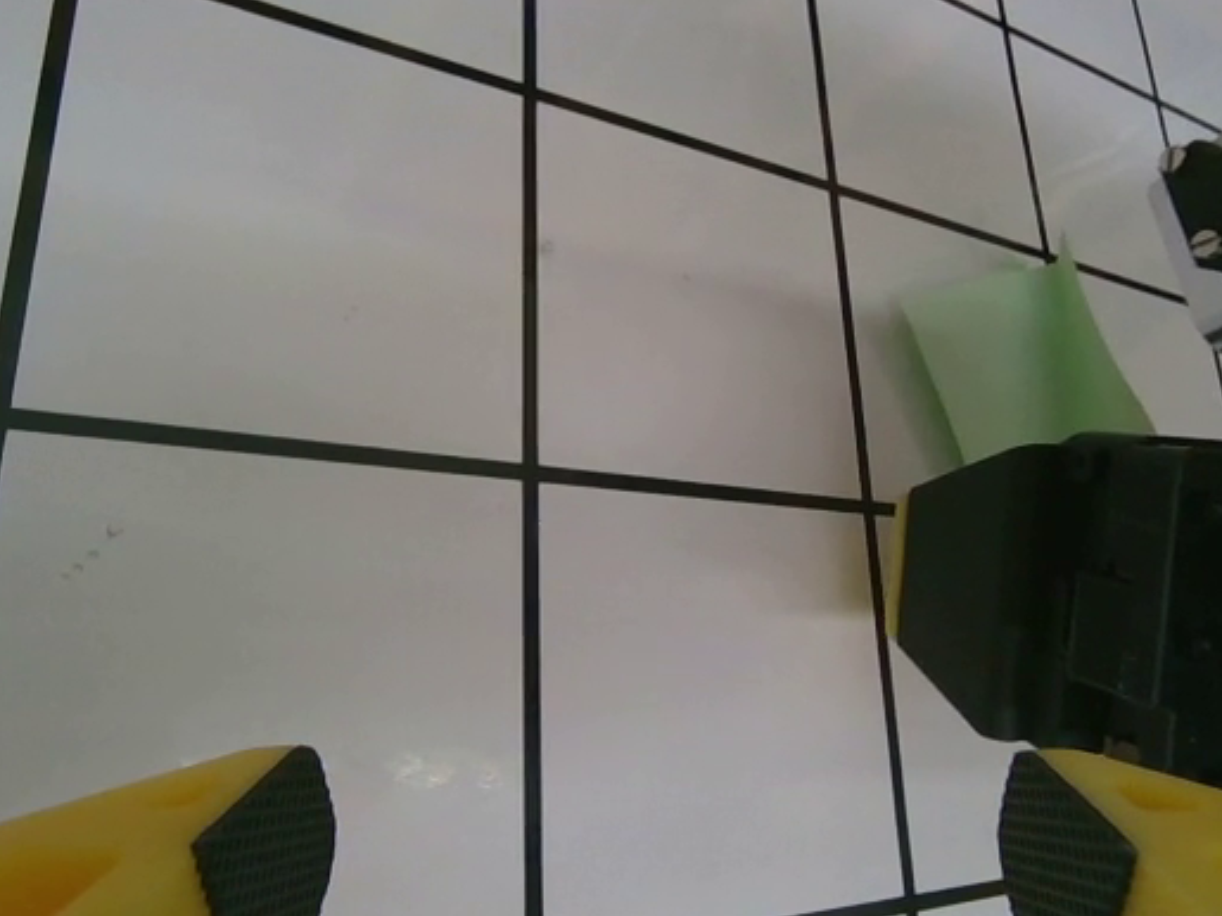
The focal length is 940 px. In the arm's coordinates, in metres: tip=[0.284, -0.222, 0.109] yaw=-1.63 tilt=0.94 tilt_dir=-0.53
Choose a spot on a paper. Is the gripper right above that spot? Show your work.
Paper: at (1009, 361)
Where the gripper would land: (378, 787)
Gap right in the picture ≈ 0.193 m
Gap up in the picture ≈ 0.131 m
Picture right, in the arm's axes = (cos(yaw), sin(yaw)) = (cos(-1.63), sin(-1.63)) = (-0.059, -0.998)
Picture up, in the arm's axes = (-sin(yaw), cos(yaw)) = (0.998, -0.059)
Move = gap right × picture right + gap up × picture up = 0.193 × (-0.059, -0.998) + 0.131 × (0.998, -0.059) = (0.119, -0.200) m
Target = tip + move = (0.284, -0.222) + (0.119, -0.200) = (0.403, -0.422) m
Length of the move = √(0.119² + (-0.200)²) = 0.233 m
Lined up (within 0.02 m)? 0.233 ≥ 0.02, so no
